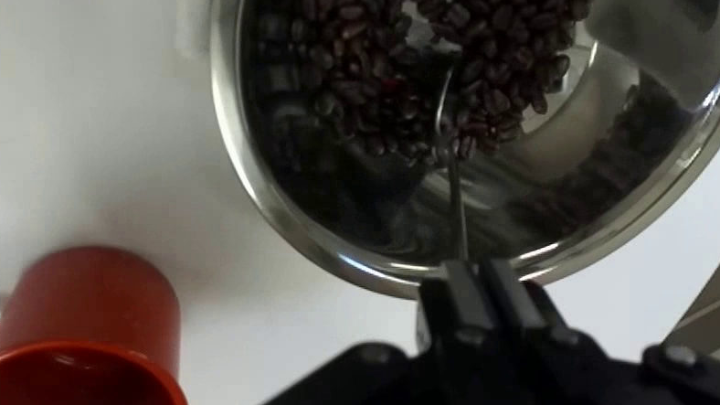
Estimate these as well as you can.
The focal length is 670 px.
In the comparison between the spot at (437, 386) and the spot at (719, 76), the closer to the camera is the spot at (437, 386).
Seen from the camera, the spot at (255, 284) lies at a depth of 0.343 m.
The z-distance from the camera to the spot at (121, 105) is 0.290 m.
The depth of the spot at (41, 145) is 0.291 m.
